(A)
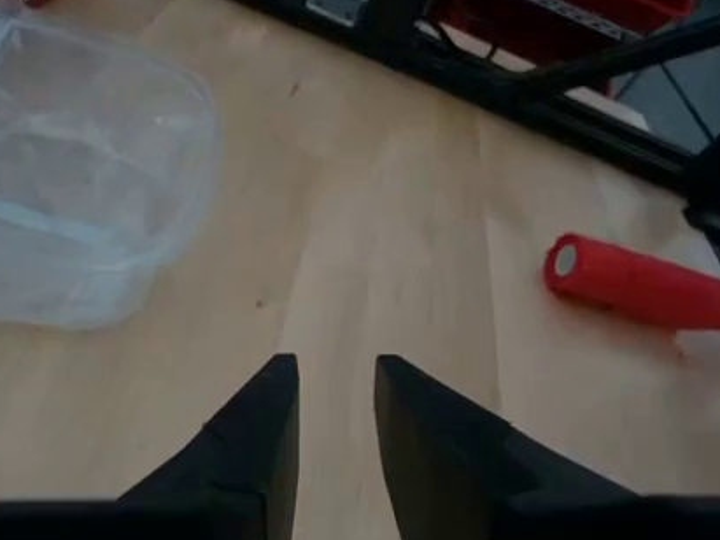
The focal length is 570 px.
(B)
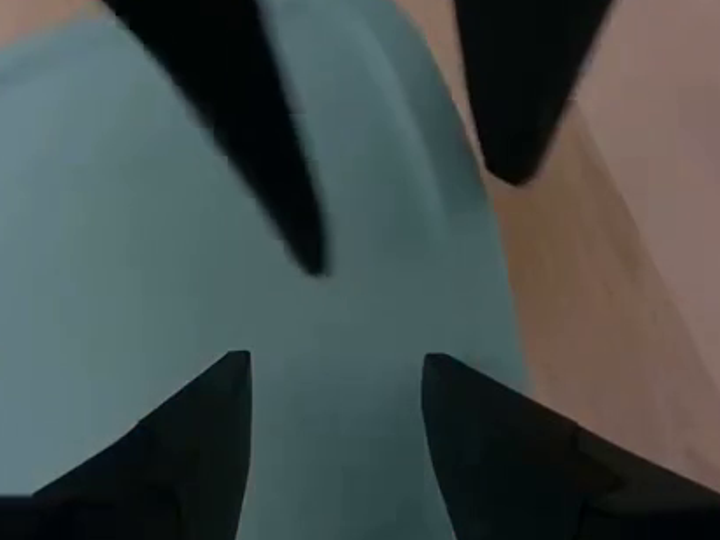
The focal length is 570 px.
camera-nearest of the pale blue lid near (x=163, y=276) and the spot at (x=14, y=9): the pale blue lid near (x=163, y=276)
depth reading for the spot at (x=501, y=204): 201 millimetres
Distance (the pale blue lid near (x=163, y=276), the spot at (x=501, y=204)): 121 millimetres
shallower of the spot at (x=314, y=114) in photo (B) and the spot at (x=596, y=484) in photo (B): the spot at (x=596, y=484) in photo (B)
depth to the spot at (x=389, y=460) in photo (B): 168 millimetres
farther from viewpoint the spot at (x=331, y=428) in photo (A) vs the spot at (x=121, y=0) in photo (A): the spot at (x=121, y=0) in photo (A)
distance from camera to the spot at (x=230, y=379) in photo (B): 89 millimetres
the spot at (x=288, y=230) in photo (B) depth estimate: 92 millimetres
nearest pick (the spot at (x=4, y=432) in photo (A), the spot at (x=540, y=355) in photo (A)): the spot at (x=4, y=432) in photo (A)
